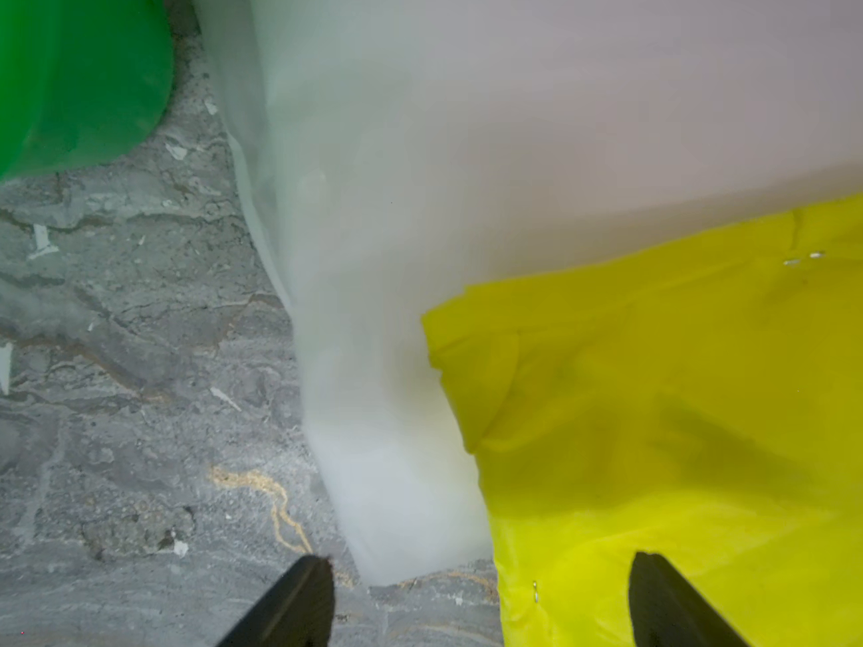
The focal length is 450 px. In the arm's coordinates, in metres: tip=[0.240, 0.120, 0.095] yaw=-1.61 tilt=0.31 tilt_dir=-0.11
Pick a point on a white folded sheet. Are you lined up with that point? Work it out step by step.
White folded sheet: at (563, 103)
Where the gripper would land: (492, 479)
Gap right in the picture ≈ 0.017 m
Gap up in the picture ≈ 0.100 m
Picture right, in the arm's axes = (cos(yaw), sin(yaw)) = (cos(-1.61), sin(-1.61)) = (-0.039, -0.999)
Picture up, in the arm's axes = (-sin(yaw), cos(yaw)) = (0.999, -0.039)
Move = gap right × picture right + gap up × picture up = 0.017 × (-0.039, -0.999) + 0.100 × (0.999, -0.039) = (0.099, -0.021) m
Target = tip + move = (0.240, 0.120) + (0.099, -0.021) = (0.339, 0.099) m
Length of the move = √(0.099² + (-0.021)²) = 0.101 m
Lined up (within 0.02 m)? 0.101 ≥ 0.02, so no
